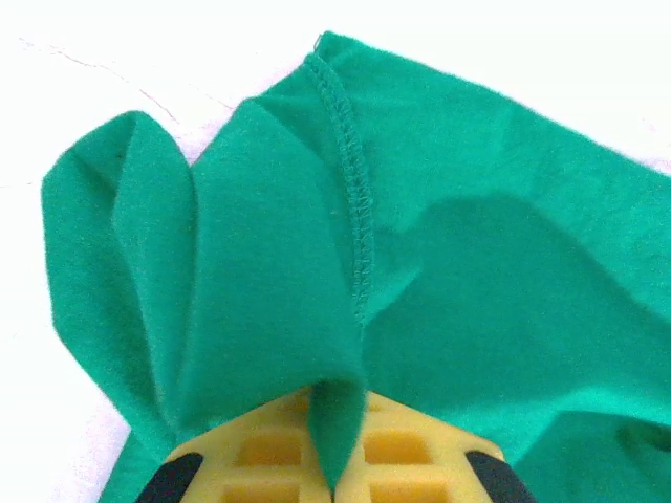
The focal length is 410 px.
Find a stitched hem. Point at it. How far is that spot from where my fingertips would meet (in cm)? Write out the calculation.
Where the fingertips would meet: pixel (332, 408), depth ≈ 9.3 cm
Stitched hem: pixel (352, 162), depth ≈ 12.9 cm
Ahead = object depth - fingertip depth = 12.9 - 9.3 = 3.6 cm
Right of the fingertips ≈ 0.7 cm
Down from the fingertips ≈ -6.3 cm
Straight-line distance = √(ahead² + right² + down²) = √(3.6² + 0.7² + (-6.3)²) = 7.3 cm
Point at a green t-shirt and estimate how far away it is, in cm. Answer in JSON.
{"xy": [385, 230], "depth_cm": 13.7}
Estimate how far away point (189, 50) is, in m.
0.128
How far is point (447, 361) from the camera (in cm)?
13.8
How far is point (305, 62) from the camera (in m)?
0.130
